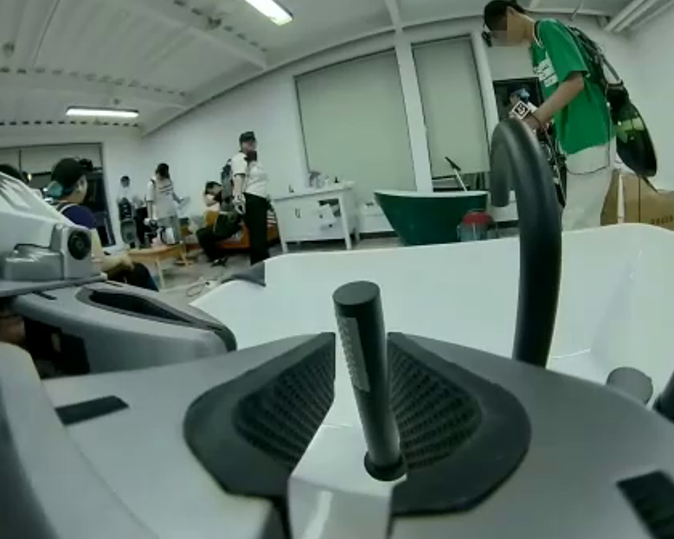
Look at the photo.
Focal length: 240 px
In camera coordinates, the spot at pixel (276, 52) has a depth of 8 ft.
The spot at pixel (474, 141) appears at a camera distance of 8 ft.
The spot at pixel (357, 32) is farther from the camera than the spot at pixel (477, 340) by 4 ft.
